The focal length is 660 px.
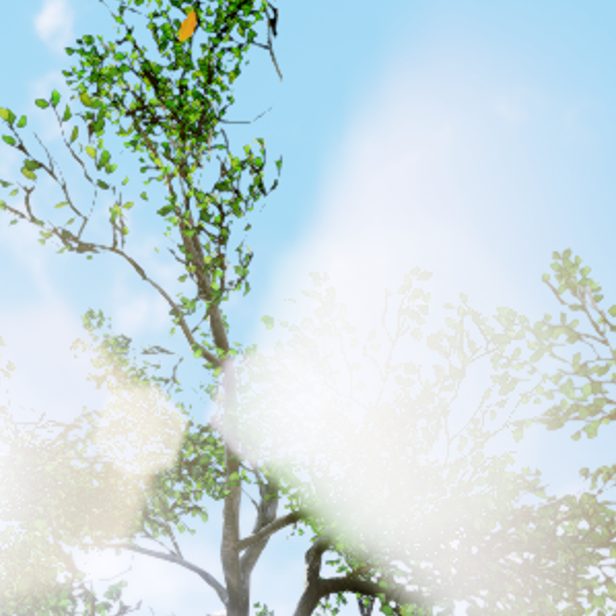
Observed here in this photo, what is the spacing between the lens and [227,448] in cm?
900

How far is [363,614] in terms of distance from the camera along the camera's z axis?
47.9 feet

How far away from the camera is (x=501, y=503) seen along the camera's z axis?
249 inches

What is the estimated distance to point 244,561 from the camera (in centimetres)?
868

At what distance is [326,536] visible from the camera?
24.2 feet

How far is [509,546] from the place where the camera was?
255 inches

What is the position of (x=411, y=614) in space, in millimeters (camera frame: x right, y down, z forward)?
(1013, 3070, 6386)

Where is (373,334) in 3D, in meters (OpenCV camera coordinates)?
(0.65, 0.34, 7.26)

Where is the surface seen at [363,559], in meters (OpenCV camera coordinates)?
(0.65, 3.03, 7.71)

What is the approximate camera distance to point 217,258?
774cm

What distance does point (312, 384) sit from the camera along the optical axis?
7509 mm

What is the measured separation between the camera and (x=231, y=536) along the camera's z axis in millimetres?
8531
